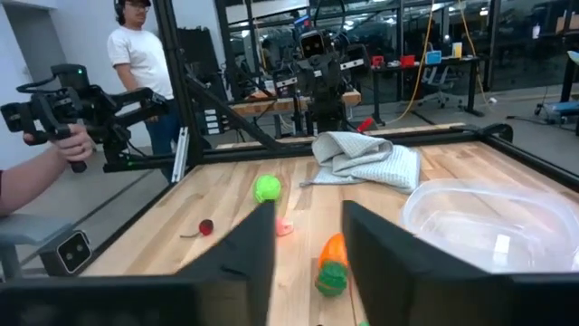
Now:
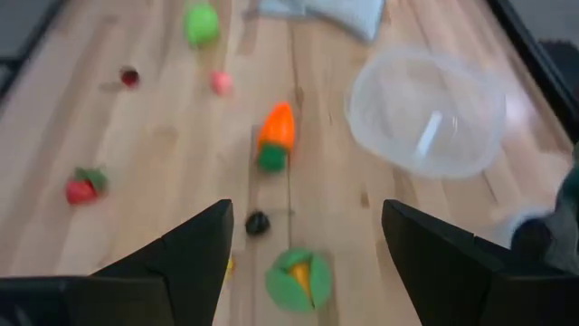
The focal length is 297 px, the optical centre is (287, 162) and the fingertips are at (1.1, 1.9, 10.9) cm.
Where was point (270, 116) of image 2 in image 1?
[327, 242]
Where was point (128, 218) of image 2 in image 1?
out of view
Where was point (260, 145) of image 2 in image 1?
[320, 266]
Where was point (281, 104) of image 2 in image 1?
[337, 233]
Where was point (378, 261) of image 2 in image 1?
out of view
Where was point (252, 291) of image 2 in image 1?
out of view
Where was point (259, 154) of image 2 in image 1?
[319, 274]
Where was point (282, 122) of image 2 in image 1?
[340, 245]
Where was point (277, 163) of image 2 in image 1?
[338, 277]
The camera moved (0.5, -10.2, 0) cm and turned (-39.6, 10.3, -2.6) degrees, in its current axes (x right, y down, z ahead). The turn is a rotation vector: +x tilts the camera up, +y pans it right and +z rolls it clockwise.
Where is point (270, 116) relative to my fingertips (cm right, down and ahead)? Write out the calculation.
Same point in image 1: (327, 242)
Lens distortion: small
With the camera's turn undone = (327, 242) rotated by (39.6, -10.3, 2.6) degrees = (273, 27)
Shift in y = 27 - 116 = -89 px
Pixels from centre = 27 - 162 = -135 px
Depth = (focal length * move down - pixels from centre * move ahead) / shift = (297 * (-10.2) - (-135) * 0) / (-89) = (-3029.4 - 0) / (-89) = -3029.4 / (-89) = 34.0 cm
Right of the camera = (x - centre x) * depth / focal length = (270 - 287) * 34.0 / 297 = -1.9 cm
Down from the camera = (y - centre y) * depth / focal length = (116 - 162) * 34.0 / 297 = -5.3 cm
From the fingertips = (right, down, depth) - fingertips = (-1.9, -5.3, 34.0) - (1.1, 1.9, 10.9) = (-3.0, -7.2, 23.1) cm
Between the fingers? no
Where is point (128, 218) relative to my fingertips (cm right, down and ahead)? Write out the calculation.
Same point in image 1: out of view, so can't triangulate
Depth by eye ~ 30.3 cm
Right of the camera ~ -16.4 cm
Down from the camera ~ 5.8 cm
From the fingertips = (right, down, depth) - fingertips = (-16.4, 5.8, 30.3) - (1.1, 1.9, 10.9) = (-17.5, 3.9, 19.4) cm
Between the fingers? no
